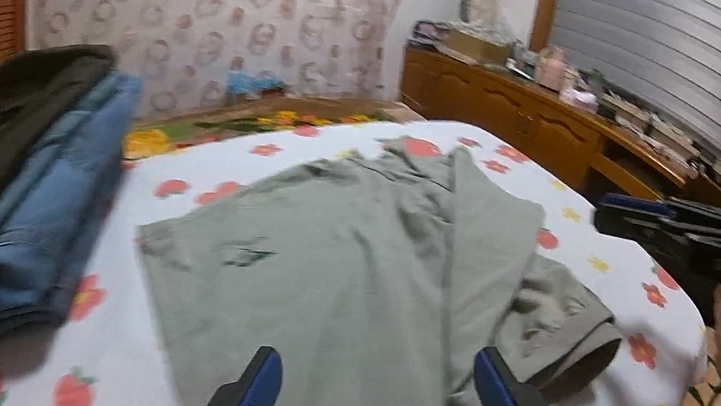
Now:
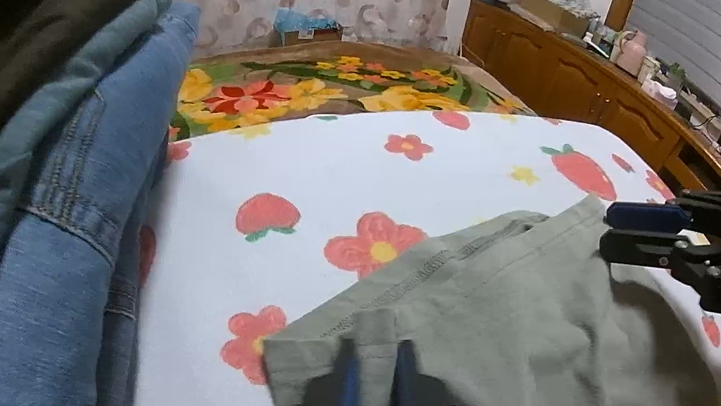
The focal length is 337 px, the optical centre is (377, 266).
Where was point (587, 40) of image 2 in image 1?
[510, 66]
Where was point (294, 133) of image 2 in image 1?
[199, 151]
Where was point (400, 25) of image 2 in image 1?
[339, 79]
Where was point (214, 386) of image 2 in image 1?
[129, 253]
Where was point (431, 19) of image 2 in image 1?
[368, 70]
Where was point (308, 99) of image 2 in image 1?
hidden
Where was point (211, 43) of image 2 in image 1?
[171, 107]
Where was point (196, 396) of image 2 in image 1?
[119, 258]
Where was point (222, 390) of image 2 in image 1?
[132, 254]
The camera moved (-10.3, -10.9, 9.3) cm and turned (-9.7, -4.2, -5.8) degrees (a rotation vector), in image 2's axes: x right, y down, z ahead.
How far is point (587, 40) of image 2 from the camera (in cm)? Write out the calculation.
Same point in image 1: (510, 66)
Lens distortion: too large to triangulate
Estimated depth ≈ 116.1 cm
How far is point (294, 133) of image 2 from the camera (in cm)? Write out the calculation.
Same point in image 1: (199, 151)
Lens distortion: too large to triangulate
Estimated depth ≈ 21.8 cm
